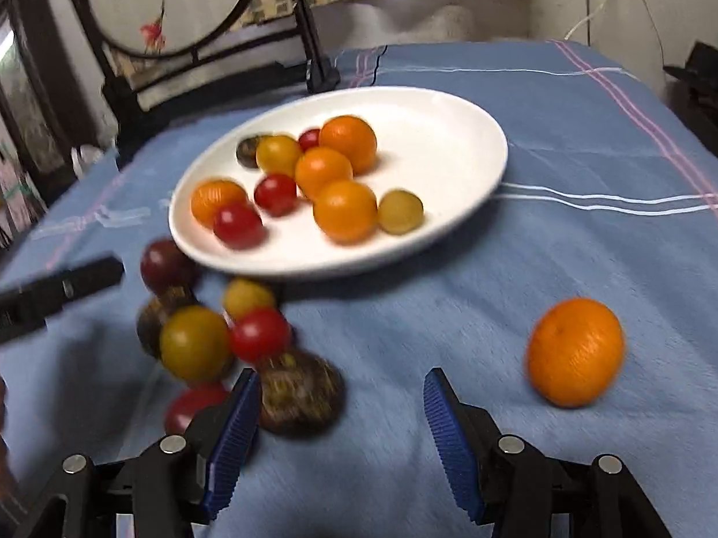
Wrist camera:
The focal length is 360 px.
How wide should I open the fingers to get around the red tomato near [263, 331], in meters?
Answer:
Approx. 0.031 meters.
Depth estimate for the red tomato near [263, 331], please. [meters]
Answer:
Approx. 0.163 meters.
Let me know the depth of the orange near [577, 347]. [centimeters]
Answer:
Approx. 10.7 centimeters.
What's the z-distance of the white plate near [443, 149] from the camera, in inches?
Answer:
Approx. 10.2 inches.
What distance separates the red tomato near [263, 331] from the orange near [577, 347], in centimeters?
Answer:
Approx. 13.4 centimeters.
